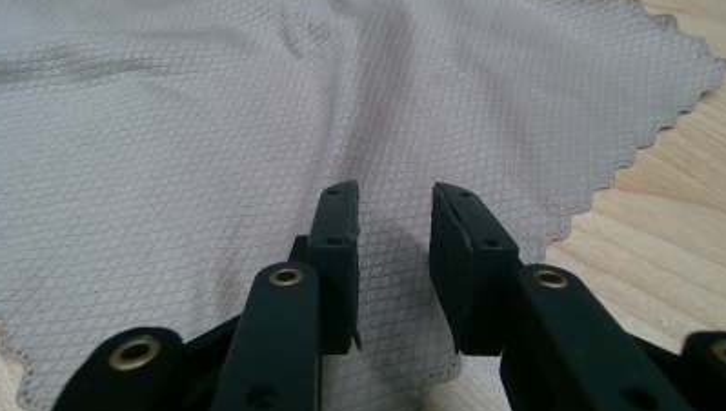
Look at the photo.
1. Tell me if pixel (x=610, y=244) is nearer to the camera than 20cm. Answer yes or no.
yes
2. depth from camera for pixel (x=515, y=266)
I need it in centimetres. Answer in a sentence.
The camera sees pixel (x=515, y=266) at a depth of 7cm.
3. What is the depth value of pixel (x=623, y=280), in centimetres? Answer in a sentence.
Pixel (x=623, y=280) is at a depth of 11cm.
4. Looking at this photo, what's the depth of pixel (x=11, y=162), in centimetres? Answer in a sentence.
Along the camera's viewing axis, pixel (x=11, y=162) is 13cm out.
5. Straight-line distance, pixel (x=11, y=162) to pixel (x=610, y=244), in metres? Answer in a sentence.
The distance from pixel (x=11, y=162) to pixel (x=610, y=244) is 0.19m.
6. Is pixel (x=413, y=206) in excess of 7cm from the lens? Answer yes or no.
yes
